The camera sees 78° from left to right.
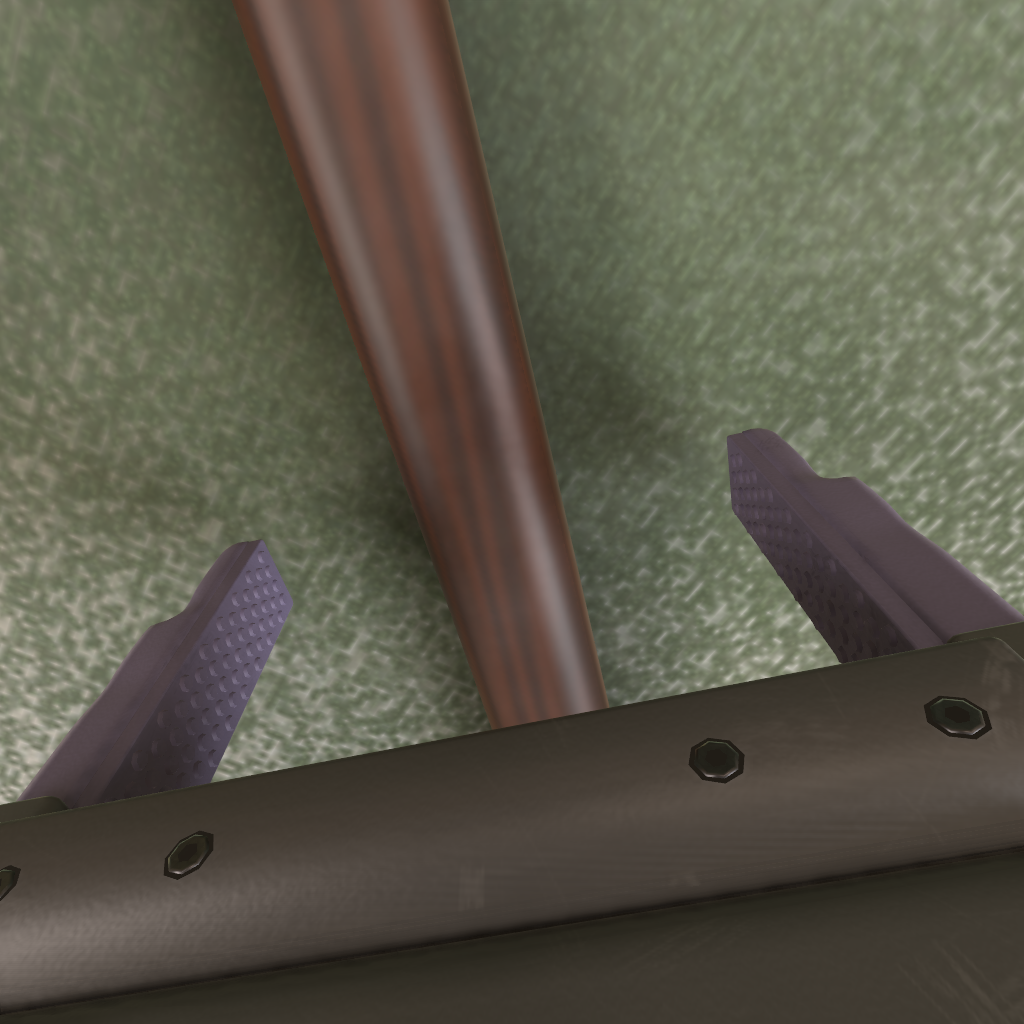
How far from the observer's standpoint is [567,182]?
0.446 ft

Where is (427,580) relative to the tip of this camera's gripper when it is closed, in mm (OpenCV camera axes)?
(-21, 17, 31)

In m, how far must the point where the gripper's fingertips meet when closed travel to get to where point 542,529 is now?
0.017

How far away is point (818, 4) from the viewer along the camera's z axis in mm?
122

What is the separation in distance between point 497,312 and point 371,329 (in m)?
0.024

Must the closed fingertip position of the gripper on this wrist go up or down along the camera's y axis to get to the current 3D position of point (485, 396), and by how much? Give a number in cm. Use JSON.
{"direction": "up", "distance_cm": 2.5}

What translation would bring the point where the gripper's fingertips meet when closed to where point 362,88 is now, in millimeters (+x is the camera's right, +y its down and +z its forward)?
(-20, -69, -54)

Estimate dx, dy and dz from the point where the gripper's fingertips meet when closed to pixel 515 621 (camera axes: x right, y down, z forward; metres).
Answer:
(0.004, 0.023, -0.004)

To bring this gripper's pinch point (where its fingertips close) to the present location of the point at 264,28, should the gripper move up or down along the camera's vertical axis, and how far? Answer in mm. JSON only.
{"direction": "up", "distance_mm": 76}

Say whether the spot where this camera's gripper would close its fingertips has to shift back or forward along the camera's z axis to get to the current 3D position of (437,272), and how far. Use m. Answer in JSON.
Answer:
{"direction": "back", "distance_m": 0.041}

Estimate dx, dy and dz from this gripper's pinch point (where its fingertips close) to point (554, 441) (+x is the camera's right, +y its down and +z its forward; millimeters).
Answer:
(15, -21, 11)

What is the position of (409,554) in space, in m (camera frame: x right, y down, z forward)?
(-0.029, 0.012, 0.179)

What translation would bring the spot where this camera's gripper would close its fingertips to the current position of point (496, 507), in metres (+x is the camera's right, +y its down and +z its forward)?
(0.000, -0.004, -0.018)

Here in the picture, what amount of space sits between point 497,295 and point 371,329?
2.4 cm

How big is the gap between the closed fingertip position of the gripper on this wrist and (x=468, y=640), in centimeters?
3.0

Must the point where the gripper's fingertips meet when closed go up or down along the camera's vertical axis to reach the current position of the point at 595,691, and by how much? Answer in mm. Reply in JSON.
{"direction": "down", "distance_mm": 44}

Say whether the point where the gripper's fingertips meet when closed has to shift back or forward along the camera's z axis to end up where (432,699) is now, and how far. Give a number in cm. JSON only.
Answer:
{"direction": "forward", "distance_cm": 5.3}

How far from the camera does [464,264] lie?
0.369 ft

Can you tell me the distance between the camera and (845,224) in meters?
0.141

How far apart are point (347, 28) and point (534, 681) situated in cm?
13.4
